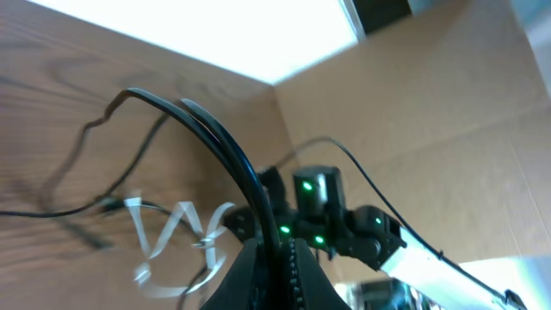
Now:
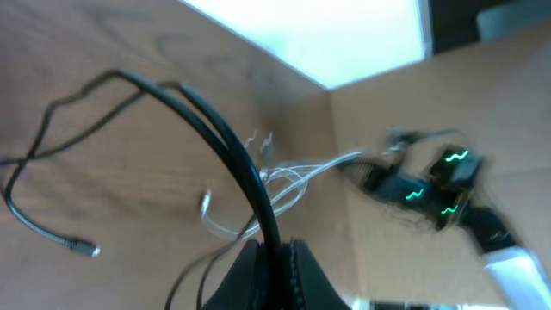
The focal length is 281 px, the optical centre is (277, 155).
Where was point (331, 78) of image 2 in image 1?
[271, 73]
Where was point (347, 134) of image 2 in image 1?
[298, 127]
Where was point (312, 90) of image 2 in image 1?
[254, 89]
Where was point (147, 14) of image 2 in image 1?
[32, 40]
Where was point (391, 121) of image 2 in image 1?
[337, 107]
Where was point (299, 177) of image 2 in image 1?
hidden
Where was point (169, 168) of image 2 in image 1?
[93, 209]
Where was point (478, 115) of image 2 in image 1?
[415, 89]
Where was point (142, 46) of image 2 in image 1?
[32, 79]
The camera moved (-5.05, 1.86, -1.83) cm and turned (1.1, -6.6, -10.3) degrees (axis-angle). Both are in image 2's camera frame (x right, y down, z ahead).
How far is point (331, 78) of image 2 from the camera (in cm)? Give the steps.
Same point in image 1: (271, 73)
Lens distortion: small
Without the rotation = (271, 73) rotated by (-1.1, 6.6, 10.3) degrees = (318, 81)
Parallax in x = 318 - 331 = -13 px
Pixels from centre = 318 - 277 = 41 px
Depth = (focal length × move right - pixels from centre × move ahead) / parallax = (281 × (-5.05) - 41 × (-1.83)) / (-13) = (-1419.05 - (-75.03)) / (-13) = -1344.02 / (-13) = 103.4 cm
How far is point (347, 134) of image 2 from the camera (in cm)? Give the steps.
Same point in image 1: (298, 127)
Lens distortion: small
Without the rotation = (298, 127) rotated by (-1.1, 6.6, 10.3) degrees = (335, 139)
Parallax in x = 335 - 347 = -12 px
Pixels from centre = 335 - 277 = 58 px
Depth = (focal length × move right - pixels from centre × move ahead) / parallax = (281 × (-5.05) - 58 × (-1.83)) / (-12) = (-1419.05 - (-106.14)) / (-12) = -1312.91 / (-12) = 109.4 cm
